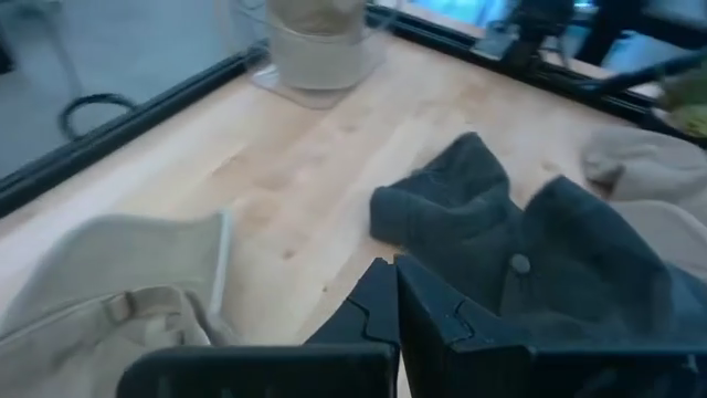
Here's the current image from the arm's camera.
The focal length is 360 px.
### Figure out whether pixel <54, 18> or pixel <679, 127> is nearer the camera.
pixel <679, 127>

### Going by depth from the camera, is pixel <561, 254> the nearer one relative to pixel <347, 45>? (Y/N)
Y

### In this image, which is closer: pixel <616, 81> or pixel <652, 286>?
pixel <652, 286>

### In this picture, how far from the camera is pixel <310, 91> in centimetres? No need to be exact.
54 cm

